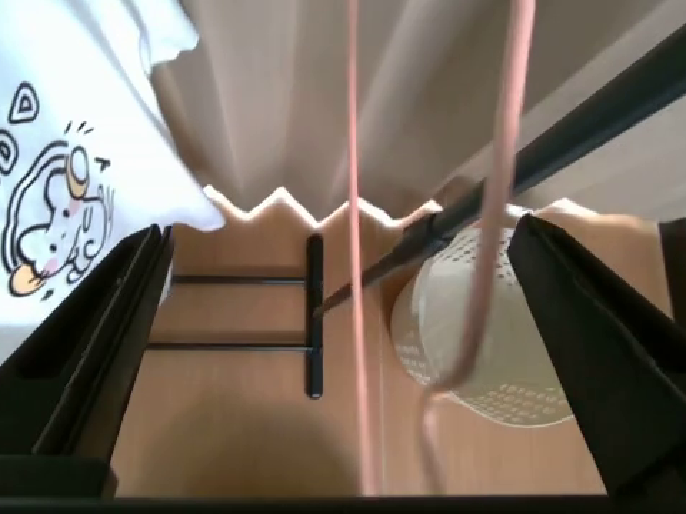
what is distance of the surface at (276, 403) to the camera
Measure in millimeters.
approximately 1117 mm
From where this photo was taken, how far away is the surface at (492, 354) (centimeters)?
approximately 122.5 cm
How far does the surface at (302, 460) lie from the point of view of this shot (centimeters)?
approximately 109.7 cm
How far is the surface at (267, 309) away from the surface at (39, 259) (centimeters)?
approximately 76.3 cm
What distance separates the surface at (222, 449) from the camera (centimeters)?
approximately 107.0 cm
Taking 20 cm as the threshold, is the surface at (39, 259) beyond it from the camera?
yes
